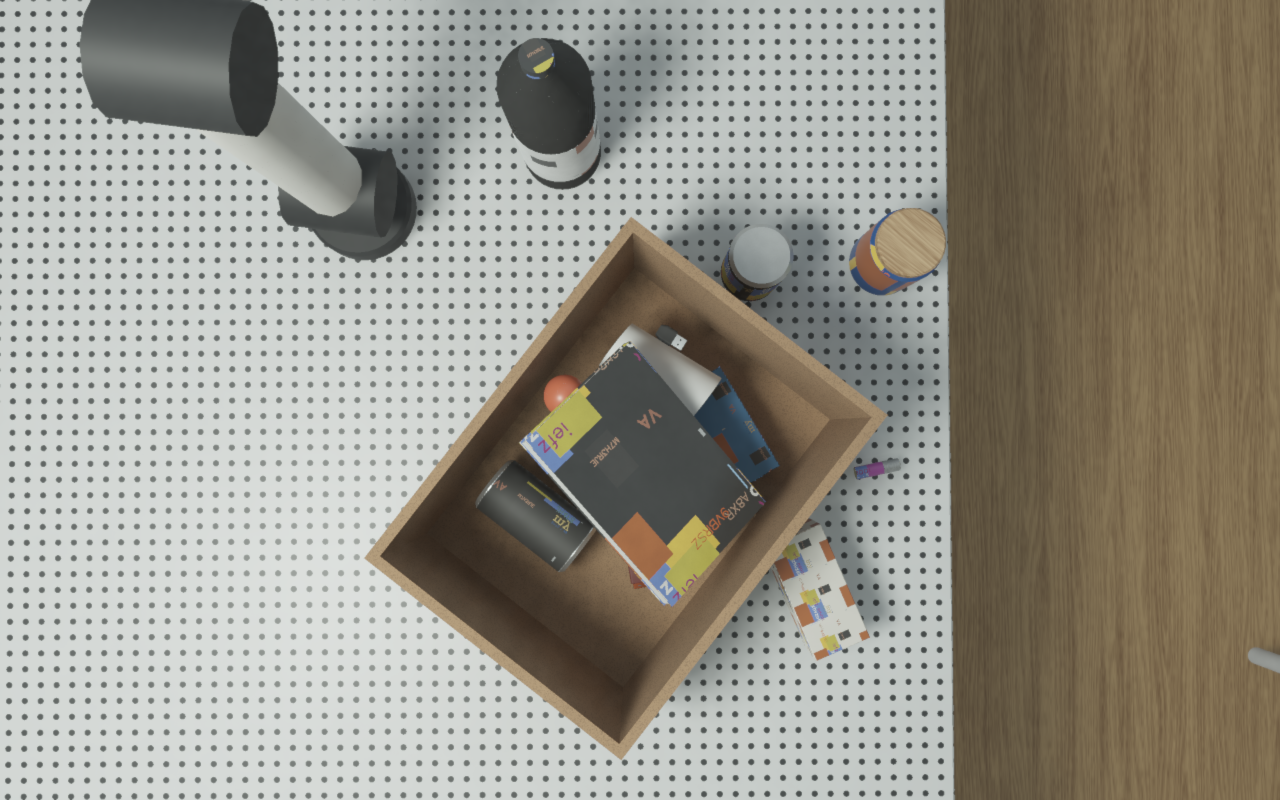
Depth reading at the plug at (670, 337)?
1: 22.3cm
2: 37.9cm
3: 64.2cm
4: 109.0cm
4
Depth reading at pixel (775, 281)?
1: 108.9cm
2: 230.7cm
1
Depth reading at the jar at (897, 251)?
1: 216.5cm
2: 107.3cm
2
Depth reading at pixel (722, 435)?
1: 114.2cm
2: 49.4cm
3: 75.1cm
1
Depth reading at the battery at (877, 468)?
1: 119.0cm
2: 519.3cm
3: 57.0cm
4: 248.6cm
1
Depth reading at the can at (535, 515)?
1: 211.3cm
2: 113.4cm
2
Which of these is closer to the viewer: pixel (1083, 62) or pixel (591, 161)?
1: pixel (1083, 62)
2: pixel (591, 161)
2
